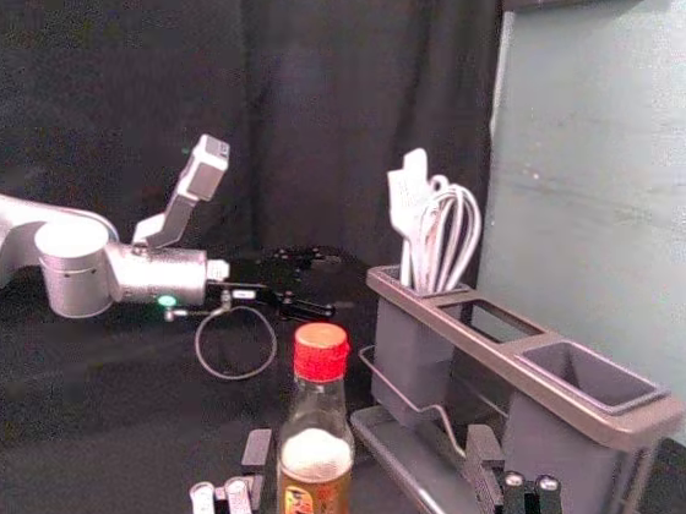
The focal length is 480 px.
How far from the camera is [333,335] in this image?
27.1 centimetres

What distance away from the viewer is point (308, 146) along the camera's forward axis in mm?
932

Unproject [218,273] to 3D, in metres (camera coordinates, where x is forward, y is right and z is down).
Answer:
(0.485, -0.125, 0.017)

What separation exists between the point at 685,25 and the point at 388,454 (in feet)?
2.340

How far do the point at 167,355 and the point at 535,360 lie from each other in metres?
0.421

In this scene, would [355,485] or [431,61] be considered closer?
[355,485]

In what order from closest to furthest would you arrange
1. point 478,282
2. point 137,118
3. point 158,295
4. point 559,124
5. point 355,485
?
point 355,485 < point 158,295 < point 137,118 < point 559,124 < point 478,282

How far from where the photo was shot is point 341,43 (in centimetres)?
88.2

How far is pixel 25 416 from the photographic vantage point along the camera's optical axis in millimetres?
451

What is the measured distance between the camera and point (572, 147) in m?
0.846

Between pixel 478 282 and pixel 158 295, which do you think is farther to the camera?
pixel 478 282

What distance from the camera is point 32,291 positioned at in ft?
2.318

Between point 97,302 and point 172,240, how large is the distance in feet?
0.314

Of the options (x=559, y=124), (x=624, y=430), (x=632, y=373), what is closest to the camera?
(x=624, y=430)

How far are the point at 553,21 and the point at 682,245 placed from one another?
440mm

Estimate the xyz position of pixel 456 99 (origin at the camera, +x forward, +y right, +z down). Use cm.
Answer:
(95.8, 22.4, -31.1)

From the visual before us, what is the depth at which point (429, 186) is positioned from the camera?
0.393m

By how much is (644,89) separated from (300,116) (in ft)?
1.849

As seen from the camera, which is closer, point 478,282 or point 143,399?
point 143,399

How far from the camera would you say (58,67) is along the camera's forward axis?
72.7cm

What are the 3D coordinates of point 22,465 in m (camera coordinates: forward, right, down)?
(0.393, -0.268, 0.175)

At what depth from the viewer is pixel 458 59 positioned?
0.935 metres

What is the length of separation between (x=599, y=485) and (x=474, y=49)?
2.824 feet
